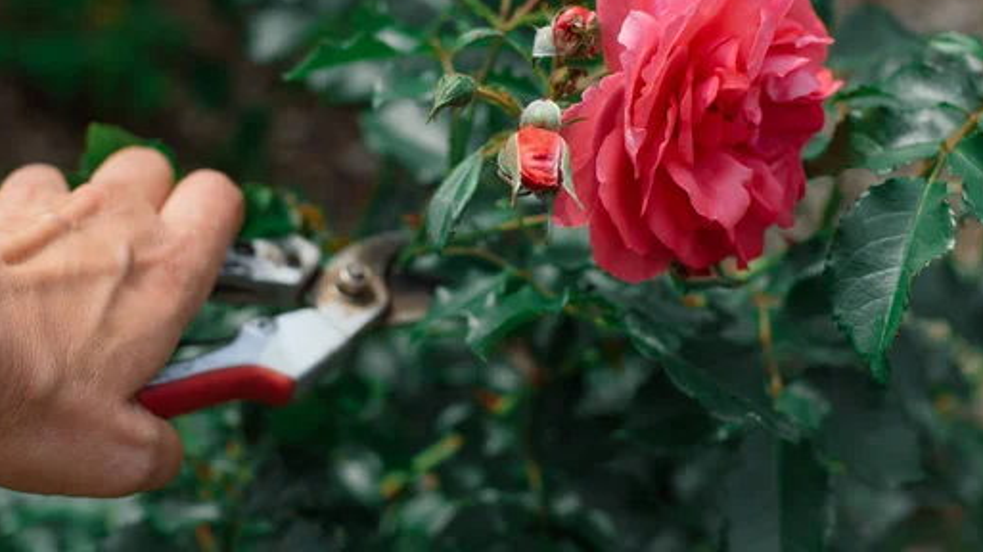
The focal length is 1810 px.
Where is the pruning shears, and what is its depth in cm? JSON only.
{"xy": [290, 332], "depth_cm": 59.2}
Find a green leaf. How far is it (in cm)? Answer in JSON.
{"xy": [886, 261], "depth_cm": 51.5}
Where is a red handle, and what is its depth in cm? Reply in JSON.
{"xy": [217, 390], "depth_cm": 56.8}
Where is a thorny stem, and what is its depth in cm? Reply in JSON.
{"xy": [976, 117], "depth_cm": 54.3}
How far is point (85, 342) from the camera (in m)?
0.52
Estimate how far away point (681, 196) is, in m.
0.50
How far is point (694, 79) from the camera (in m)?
0.50
